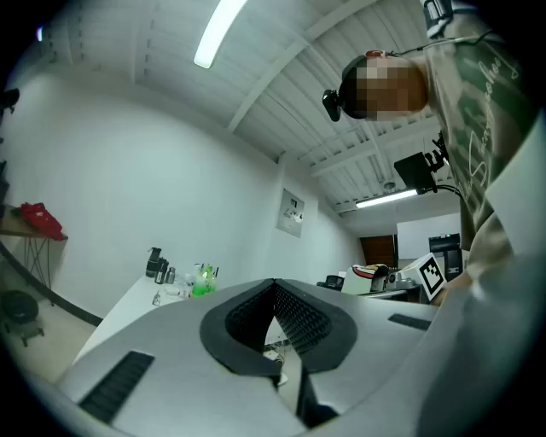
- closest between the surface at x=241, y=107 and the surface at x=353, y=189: The surface at x=241, y=107
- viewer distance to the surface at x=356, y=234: 12.9ft
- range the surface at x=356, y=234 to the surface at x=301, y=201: 10.5ft
